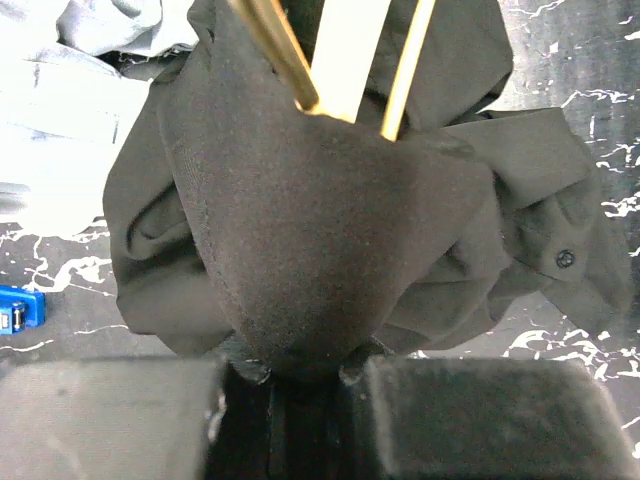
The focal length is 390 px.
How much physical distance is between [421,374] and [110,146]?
1.108 ft

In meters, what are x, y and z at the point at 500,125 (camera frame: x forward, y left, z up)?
(0.241, -0.117, 0.073)

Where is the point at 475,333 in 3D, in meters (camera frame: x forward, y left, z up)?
(0.321, -0.134, -0.075)

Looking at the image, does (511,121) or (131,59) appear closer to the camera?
(511,121)

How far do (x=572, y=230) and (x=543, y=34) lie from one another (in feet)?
0.499

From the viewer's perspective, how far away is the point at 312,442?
7.8 cm

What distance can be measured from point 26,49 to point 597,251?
1.429 ft

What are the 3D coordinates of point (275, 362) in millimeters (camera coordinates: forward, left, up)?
(75, 7, -23)

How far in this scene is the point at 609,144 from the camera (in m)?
0.304

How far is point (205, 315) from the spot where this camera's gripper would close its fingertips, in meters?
0.155

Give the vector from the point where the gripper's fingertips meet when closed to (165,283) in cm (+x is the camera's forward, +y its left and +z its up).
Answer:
(13.9, 10.6, -1.1)

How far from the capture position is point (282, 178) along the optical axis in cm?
8.2

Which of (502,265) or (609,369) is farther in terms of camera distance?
(609,369)

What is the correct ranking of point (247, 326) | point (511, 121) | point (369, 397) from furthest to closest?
point (511, 121) → point (247, 326) → point (369, 397)

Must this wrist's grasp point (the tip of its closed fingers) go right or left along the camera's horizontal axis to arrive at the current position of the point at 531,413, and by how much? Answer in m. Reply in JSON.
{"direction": "right", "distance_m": 0.019}

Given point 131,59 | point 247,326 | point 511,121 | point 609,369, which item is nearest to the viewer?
point 247,326

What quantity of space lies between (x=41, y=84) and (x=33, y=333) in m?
0.219

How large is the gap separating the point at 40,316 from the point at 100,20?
0.252 m

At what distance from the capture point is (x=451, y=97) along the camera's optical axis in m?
0.245

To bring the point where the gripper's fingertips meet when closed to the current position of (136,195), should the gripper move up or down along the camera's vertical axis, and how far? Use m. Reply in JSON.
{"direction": "up", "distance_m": 0.053}

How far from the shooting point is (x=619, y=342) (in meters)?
0.328

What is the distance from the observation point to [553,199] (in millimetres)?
266

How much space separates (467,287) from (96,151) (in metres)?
0.300

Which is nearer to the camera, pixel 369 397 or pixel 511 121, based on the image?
pixel 369 397

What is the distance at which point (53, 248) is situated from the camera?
1.113 feet

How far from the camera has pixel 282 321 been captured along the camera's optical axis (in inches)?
3.31

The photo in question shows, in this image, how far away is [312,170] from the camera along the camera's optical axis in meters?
0.083
